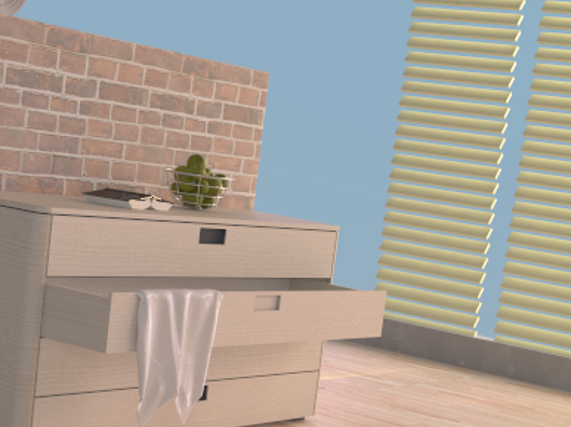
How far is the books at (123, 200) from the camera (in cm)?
346.7
